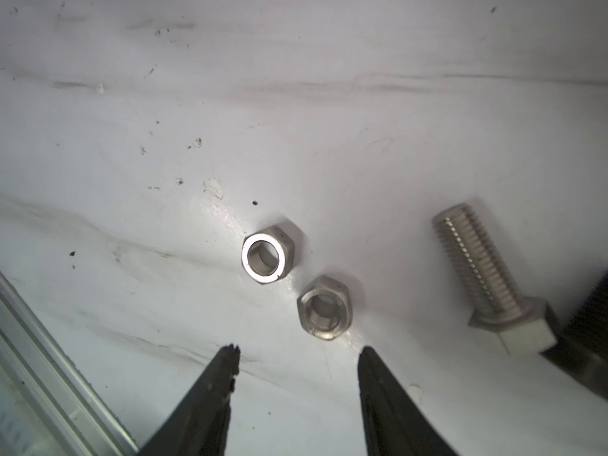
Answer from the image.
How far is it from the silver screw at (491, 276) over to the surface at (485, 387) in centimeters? 5.5
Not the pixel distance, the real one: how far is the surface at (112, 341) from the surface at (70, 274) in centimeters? 5.4
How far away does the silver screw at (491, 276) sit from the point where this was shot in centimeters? 9.4
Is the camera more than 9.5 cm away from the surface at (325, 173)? Yep
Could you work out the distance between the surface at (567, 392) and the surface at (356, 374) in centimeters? 8.3
